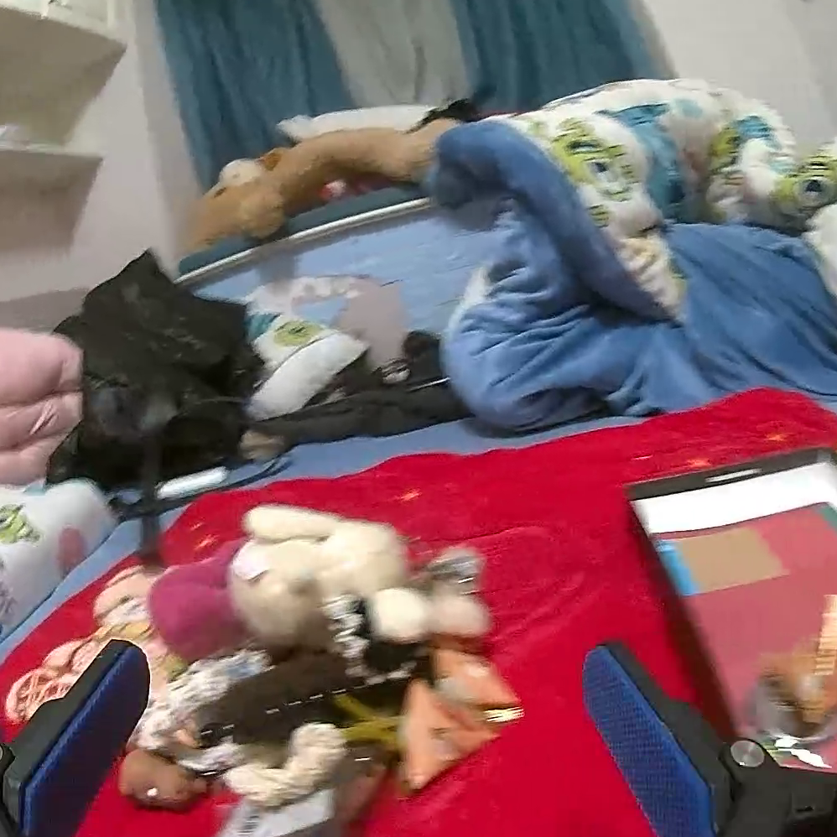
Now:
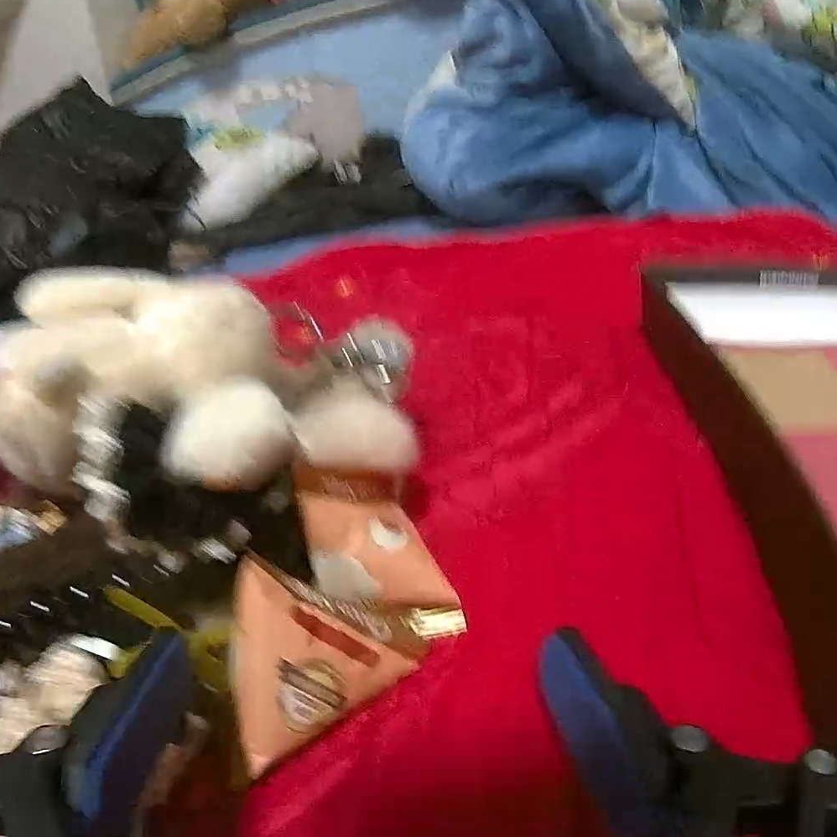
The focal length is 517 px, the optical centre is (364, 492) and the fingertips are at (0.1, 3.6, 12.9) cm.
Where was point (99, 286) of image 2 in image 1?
[306, 520]
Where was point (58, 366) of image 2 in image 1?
[302, 573]
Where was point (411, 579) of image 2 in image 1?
[489, 692]
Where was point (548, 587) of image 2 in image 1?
[563, 693]
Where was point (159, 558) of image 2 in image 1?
[368, 679]
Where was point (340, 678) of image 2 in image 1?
[459, 739]
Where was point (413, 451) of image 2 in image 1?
[485, 624]
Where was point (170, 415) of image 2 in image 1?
[366, 604]
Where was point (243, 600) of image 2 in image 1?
[411, 700]
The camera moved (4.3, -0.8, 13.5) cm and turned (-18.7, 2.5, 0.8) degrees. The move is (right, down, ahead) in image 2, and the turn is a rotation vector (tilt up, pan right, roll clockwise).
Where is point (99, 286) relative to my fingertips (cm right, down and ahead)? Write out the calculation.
Match in image 1: (306, 520)
Lens distortion: too large to triangulate
Estimated depth ≈ 15.5 cm
Right of the camera ≈ -9.4 cm
Down from the camera ≈ -7.3 cm
From the fingertips = (right, down, depth) - fingertips = (-9.4, -7.3, 15.5) - (0.1, 3.6, 12.9) = (-9.5, -10.9, 2.6) cm
Between the fingers? no
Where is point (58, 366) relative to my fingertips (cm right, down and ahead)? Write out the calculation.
Match in image 1: (302, 573)
Lens distortion: too large to triangulate
Estimated depth ≈ 12.6 cm
Right of the camera ≈ -8.8 cm
Down from the camera ≈ -3.6 cm
From the fingertips = (right, down, depth) - fingertips = (-8.8, -3.6, 12.6) - (0.1, 3.6, 12.9) = (-8.9, -7.2, -0.3) cm
Between the fingers? no
